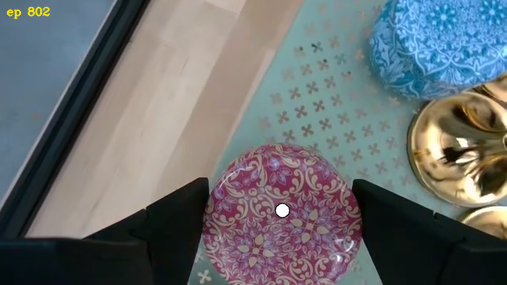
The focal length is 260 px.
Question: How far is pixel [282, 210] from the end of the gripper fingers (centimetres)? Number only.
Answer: 1.4

